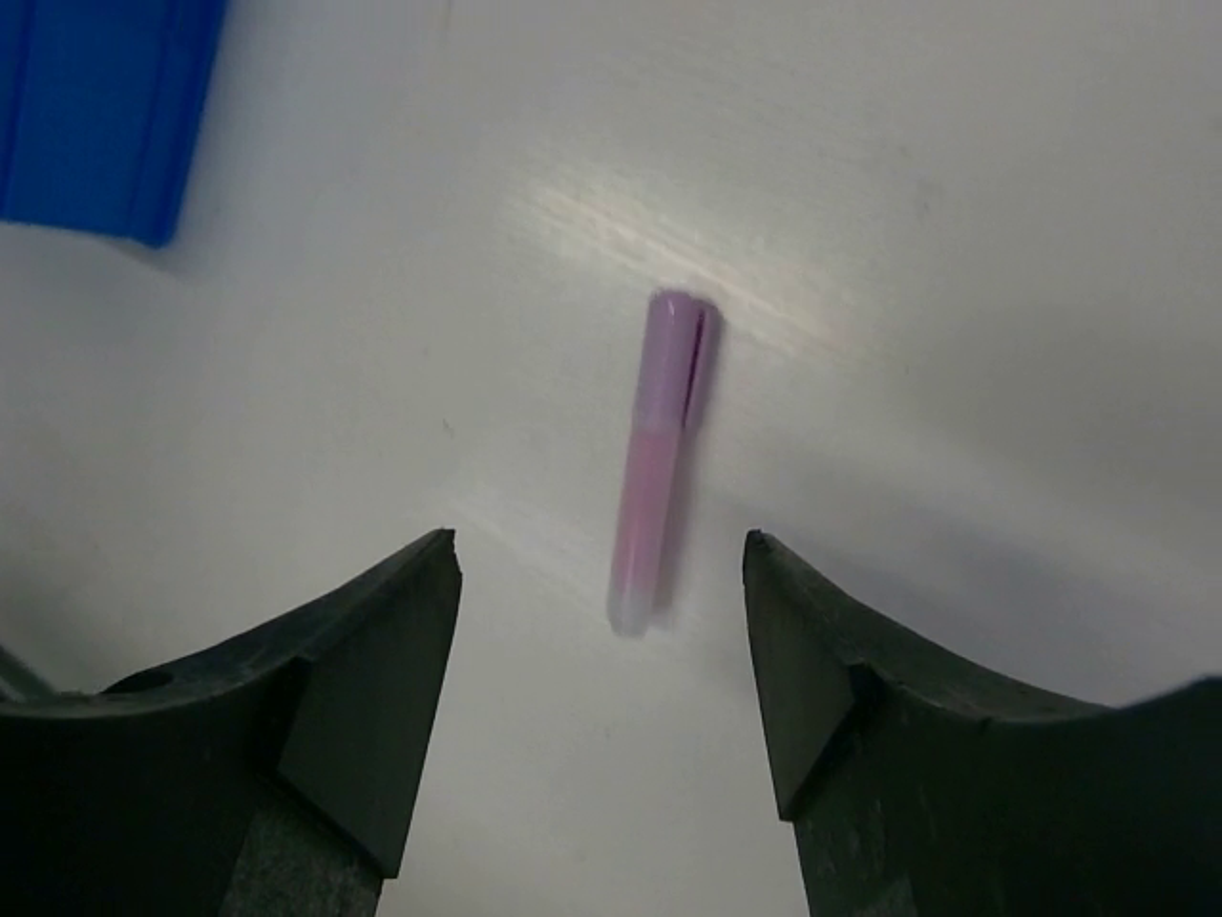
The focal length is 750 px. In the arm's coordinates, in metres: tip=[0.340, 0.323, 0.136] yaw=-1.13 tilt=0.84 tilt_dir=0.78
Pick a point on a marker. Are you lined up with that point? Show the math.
Marker: at (659, 455)
Going straight down, the gripper lands at: (730, 479)
Offset right in the image ≈ -0.020 m
Offset up in the image ≈ 0.008 m
Image right, in the arm's axes = (cos(yaw), sin(yaw)) = (cos(-1.13), sin(-1.13)) = (0.427, -0.904)
Image up, in the arm's axes = (-sin(yaw), cos(yaw)) = (0.904, 0.427)
Move = offset right * image right + offset up * image up = -0.020 * (0.427, -0.904) + 0.008 * (0.904, 0.427) = (-0.001, 0.021) m
New position = tip + move = (0.340, 0.323) + (-0.001, 0.021) = (0.339, 0.344) m
Length of the move = sqrt((-0.001)^2 + 0.021^2) = 0.021 m
Lined up (within 0.02 m)? 0.021 >= 0.02, so no
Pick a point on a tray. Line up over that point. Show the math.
Tray: at (96, 106)
Going straight down, the gripper lands at: (730, 479)
Offset right in the image ≈ -0.226 m
Offset up in the image ≈ 0.133 m
Image right, in the arm's axes = (cos(yaw), sin(yaw)) = (cos(-1.13), sin(-1.13)) = (0.427, -0.904)
Image up, in the arm's axes = (-sin(yaw), cos(yaw)) = (0.904, 0.427)
Move = offset right * image right + offset up * image up = -0.226 * (0.427, -0.904) + 0.133 * (0.904, 0.427) = (0.024, 0.261) m
New position = tip + move = (0.340, 0.323) + (0.024, 0.261) = (0.364, 0.584) m
Length of the move = sqrt(0.024^2 + 0.261^2) = 0.262 m
Lined up already (within 0.02 m)? 0.262 >= 0.02, so no
